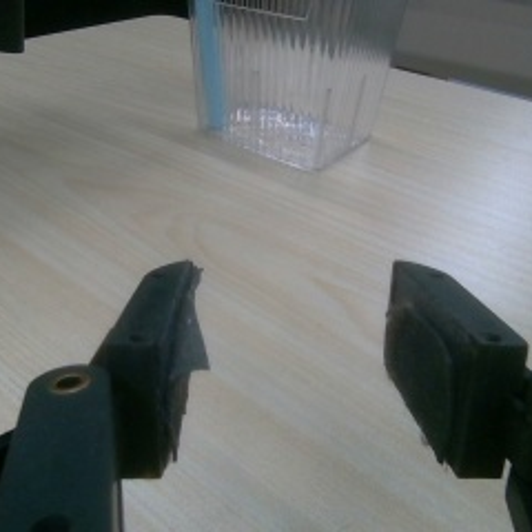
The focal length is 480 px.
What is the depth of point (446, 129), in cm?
35.5
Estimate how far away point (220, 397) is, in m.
0.166
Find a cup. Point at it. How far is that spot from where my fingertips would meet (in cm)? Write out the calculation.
Where the fingertips would meet: at (285, 293), depth ≈ 11.2 cm
Cup: at (291, 56), depth ≈ 25.8 cm
Forward = object depth − fingertip depth = 25.8 − 11.2 = 14.6 cm
Right of the fingertips ≈ 1.5 cm
Down from the fingertips ≈ -11.9 cm
Straight-line distance = √(forward² + right² + down²) = √(14.6² + 1.5² + (-11.9)²) = 18.9 cm
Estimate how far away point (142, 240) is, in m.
0.234
